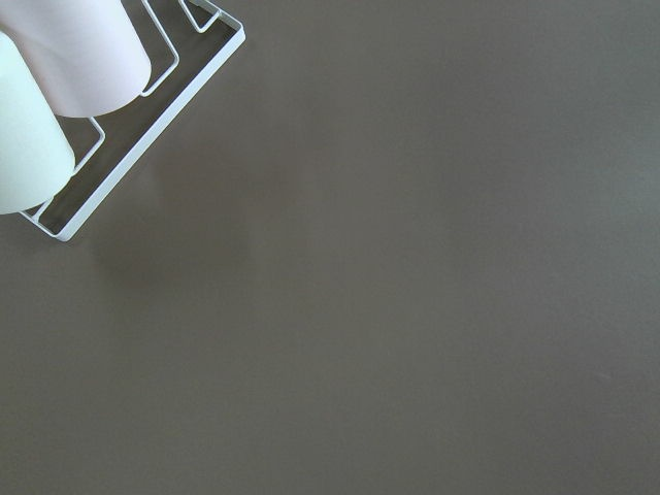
what depth is the spot at pixel column 75, row 284 at Roughly 35.6 centimetres.
Depth reading at the spot at pixel column 43, row 177? I'd estimate 27.0 centimetres.
From this vantage point, how far off is the spot at pixel column 592, row 215? Roughly 36.7 centimetres from the viewpoint.
Which one is more distant from the lens: the spot at pixel column 299, row 439 or the spot at pixel column 52, row 167? I think the spot at pixel column 299, row 439.
I'd like the distance from the camera to the spot at pixel column 258, row 140. Its depth is about 38.2 centimetres.
How long would a straight line from the spot at pixel column 52, row 167 to the spot at pixel column 43, row 177 be? About 0.7 centimetres.
